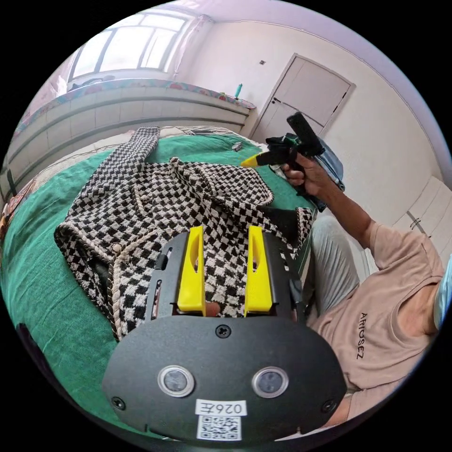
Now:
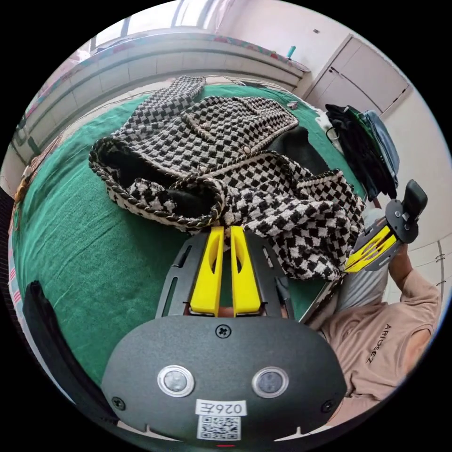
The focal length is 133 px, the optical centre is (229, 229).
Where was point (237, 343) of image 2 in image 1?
on the gripper
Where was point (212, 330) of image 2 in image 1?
on the gripper
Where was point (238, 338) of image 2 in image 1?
on the gripper
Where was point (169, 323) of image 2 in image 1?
on the gripper
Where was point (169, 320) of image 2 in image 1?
on the gripper
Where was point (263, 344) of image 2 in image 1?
on the gripper
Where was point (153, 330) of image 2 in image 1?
on the gripper
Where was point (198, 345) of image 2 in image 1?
on the gripper
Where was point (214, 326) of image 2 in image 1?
on the gripper
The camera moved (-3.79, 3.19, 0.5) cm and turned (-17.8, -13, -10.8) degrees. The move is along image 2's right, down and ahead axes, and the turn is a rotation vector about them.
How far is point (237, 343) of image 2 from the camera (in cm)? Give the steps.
In image 1: it moves with the camera, so can't triangulate
Estimated depth ≈ 4.2 cm
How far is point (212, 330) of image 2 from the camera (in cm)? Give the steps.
In image 1: it moves with the camera, so can't triangulate
Estimated depth ≈ 4.6 cm
